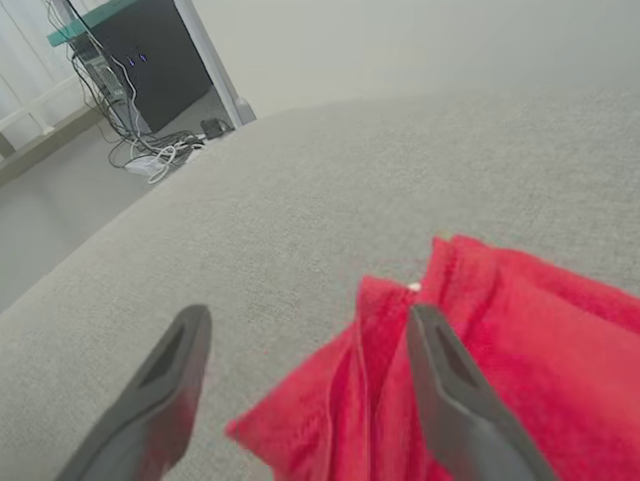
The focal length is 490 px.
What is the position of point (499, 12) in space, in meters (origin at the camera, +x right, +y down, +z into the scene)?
(0.238, -0.304, 0.683)

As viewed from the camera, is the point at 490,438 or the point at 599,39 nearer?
the point at 490,438

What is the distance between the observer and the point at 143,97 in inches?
83.48

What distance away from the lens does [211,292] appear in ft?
0.95

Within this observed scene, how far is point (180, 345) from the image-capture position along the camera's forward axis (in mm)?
88

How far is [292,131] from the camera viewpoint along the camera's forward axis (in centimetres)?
48.5

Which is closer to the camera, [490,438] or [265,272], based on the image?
[490,438]

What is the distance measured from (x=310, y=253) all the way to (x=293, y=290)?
0.100ft

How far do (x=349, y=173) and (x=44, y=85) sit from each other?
2874 millimetres

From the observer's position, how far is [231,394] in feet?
0.72

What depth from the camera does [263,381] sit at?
0.707 feet

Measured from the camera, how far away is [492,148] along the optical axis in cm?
30.3

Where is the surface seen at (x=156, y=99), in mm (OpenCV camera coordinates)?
(-729, -617, 2168)

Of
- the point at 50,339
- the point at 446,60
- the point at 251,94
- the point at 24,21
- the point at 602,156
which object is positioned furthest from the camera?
the point at 24,21

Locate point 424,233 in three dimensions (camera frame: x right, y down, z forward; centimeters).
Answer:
(5.2, -0.4, 25.5)

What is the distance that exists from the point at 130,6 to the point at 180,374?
2.35 metres

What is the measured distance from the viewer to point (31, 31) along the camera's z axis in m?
2.50

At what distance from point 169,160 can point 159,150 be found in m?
0.15

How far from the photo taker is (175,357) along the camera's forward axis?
0.280 feet

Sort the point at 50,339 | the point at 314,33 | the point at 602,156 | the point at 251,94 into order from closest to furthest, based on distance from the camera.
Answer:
the point at 602,156, the point at 50,339, the point at 314,33, the point at 251,94

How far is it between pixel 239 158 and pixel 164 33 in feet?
6.64

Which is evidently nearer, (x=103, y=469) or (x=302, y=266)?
(x=103, y=469)

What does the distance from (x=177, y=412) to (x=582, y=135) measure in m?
0.28
